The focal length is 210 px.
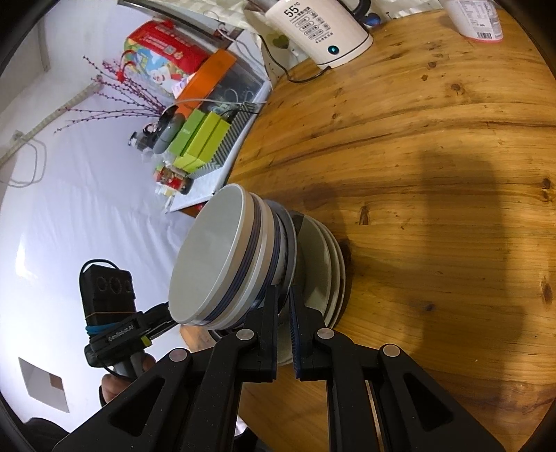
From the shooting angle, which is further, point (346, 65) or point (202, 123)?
point (202, 123)

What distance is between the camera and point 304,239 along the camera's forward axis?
0.574ft

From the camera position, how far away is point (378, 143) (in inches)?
7.37

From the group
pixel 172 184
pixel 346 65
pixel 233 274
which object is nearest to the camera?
pixel 233 274

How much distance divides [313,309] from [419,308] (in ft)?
0.27

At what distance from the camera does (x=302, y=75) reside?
40.9 centimetres

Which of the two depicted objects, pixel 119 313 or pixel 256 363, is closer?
pixel 256 363

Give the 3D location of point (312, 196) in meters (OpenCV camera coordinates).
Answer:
(0.039, -0.044, 0.236)

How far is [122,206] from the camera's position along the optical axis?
36.28 inches

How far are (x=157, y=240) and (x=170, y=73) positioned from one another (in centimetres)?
87.1

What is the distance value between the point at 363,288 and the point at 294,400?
0.12m

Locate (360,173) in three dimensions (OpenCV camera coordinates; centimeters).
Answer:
(8.2, -6.2, 19.4)

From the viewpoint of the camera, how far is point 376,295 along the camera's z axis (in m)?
0.14

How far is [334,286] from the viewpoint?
0.479ft

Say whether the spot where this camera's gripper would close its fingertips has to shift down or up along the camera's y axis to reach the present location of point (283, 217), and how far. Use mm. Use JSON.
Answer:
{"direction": "up", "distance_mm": 50}

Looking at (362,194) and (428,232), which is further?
(362,194)

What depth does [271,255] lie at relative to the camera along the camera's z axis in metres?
0.13

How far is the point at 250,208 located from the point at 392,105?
20.7 cm

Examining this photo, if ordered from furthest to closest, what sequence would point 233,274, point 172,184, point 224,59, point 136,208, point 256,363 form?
point 136,208 > point 172,184 > point 224,59 > point 233,274 > point 256,363

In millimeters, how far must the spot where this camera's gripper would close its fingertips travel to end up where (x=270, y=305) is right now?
31

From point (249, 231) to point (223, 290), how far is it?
0.04 metres

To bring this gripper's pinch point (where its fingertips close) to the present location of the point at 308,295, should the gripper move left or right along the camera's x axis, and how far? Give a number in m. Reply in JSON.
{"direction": "right", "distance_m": 0.022}

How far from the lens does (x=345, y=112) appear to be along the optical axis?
9.54 inches

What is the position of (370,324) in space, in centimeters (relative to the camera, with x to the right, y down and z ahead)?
(6.9, 6.6, 13.7)

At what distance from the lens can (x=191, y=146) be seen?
0.52 meters

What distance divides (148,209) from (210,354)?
118.3 cm

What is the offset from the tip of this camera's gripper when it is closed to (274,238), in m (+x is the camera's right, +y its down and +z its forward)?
(-0.003, -0.035, 0.003)
